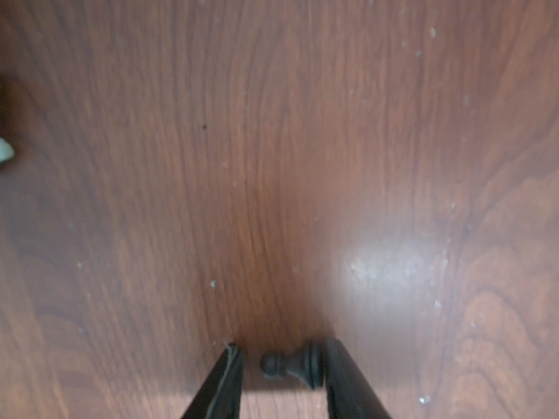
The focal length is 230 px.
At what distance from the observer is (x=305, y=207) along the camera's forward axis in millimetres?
87

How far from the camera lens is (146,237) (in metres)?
0.091

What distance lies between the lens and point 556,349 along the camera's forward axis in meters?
0.098

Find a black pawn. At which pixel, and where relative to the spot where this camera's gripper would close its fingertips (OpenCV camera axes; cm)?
(293, 365), offset (0.2, 0.9, 0.1)

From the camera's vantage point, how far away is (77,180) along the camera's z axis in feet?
0.287

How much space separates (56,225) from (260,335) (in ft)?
0.290

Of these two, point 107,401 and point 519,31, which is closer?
point 519,31

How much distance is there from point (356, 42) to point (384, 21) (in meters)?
0.010

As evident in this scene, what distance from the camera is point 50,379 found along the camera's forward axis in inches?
4.18

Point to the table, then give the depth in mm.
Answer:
(318, 145), 83 mm

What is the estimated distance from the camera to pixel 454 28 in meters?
0.074

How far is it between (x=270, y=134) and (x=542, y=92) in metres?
0.094

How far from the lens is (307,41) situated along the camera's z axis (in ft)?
0.250

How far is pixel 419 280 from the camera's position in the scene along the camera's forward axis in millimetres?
93

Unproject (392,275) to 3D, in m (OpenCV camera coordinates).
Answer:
(0.046, 0.025, 0.092)

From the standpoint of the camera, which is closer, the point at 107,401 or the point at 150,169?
the point at 150,169

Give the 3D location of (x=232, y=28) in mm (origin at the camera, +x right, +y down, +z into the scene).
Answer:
(-15, -54, 76)
